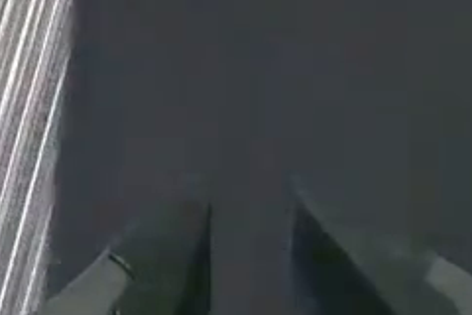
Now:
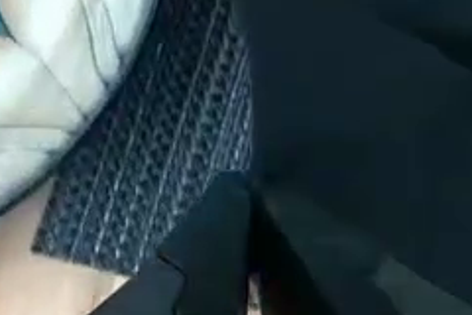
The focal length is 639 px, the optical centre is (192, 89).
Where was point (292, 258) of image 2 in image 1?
on the gripper
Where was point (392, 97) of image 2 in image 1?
[149, 194]
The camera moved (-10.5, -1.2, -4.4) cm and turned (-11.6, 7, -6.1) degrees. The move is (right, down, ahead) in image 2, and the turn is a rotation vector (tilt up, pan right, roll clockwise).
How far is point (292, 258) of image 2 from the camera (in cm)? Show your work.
In image 1: it moves with the camera, so can't triangulate
Depth: about 7.8 cm
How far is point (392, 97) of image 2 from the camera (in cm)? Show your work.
In image 1: (149, 194)
Lens distortion: small
Corrected for the turn = (149, 194) rotated by (11.6, -7, 6.1) degrees = (66, 55)
Disparity in x = 66 - 392 = -326 px
Pixels from centre = 66 - 192 = -126 px
Depth = (focal length * move right - pixels from centre * move ahead) / disparity = (639 * (-10.5) - (-126) * (-4.4)) / (-326) = (-6709.5 - 554.4) / (-326) = -7263.9 / (-326) = 22.3 cm
